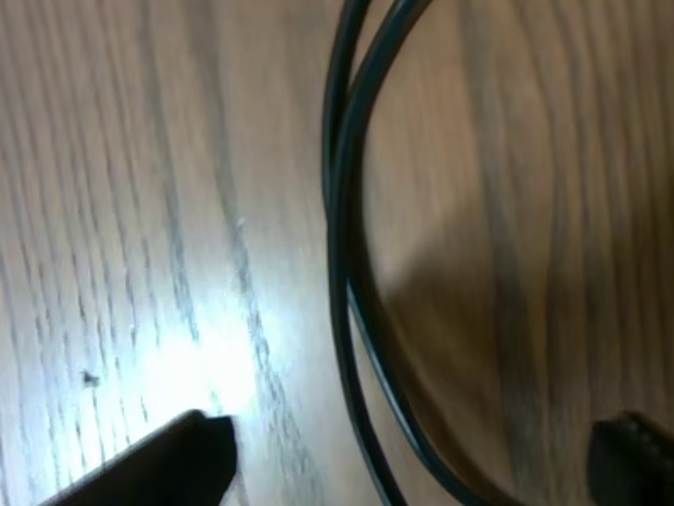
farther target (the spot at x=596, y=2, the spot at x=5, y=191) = The spot at x=5, y=191
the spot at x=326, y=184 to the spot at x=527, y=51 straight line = 6.3 cm
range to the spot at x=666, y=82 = 13.1 cm
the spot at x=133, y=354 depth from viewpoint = 16.0 cm
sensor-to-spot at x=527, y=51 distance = 13.7 cm
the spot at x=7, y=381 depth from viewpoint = 16.7 cm
